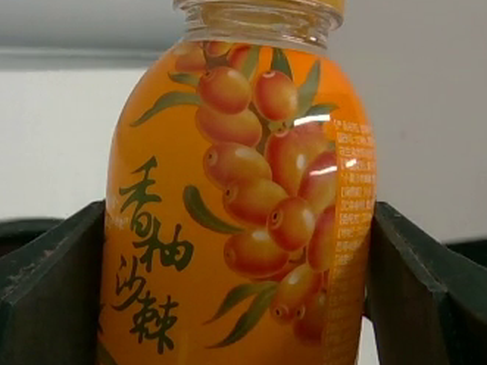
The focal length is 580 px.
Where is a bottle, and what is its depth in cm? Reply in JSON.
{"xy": [244, 175], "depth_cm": 10.6}
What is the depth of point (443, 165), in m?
0.738
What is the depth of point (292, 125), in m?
0.109
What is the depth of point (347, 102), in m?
0.121
